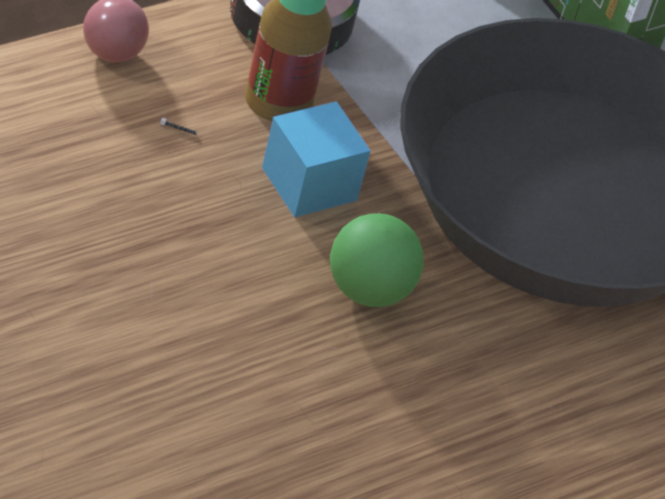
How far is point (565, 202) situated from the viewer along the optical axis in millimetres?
1564

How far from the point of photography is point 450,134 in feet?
5.209

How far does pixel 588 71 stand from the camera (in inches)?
64.21

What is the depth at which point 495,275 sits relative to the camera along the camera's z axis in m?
1.511

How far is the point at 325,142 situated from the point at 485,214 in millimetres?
118

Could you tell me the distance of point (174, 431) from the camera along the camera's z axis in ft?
4.549

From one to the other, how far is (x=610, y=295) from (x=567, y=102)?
194 millimetres

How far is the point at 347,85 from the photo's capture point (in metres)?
1.607

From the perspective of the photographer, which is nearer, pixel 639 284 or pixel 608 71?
pixel 639 284

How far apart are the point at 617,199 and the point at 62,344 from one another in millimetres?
389

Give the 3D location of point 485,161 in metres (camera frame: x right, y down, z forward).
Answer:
(0.100, -0.057, 1.576)

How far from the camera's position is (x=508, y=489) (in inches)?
55.20

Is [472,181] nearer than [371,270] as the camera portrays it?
No

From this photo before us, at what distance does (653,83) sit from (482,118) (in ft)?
0.394

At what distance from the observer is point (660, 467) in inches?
56.45

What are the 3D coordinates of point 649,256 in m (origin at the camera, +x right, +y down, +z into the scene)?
(0.203, 0.005, 1.545)
